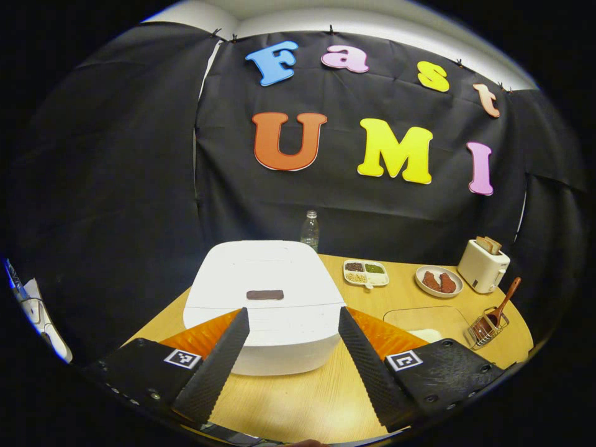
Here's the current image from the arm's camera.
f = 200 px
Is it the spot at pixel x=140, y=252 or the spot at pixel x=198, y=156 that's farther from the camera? The spot at pixel x=198, y=156
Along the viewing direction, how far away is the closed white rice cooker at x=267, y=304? 24.1 cm
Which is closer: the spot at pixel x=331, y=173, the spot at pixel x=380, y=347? The spot at pixel x=380, y=347
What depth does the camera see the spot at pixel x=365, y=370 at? 7.0 cm
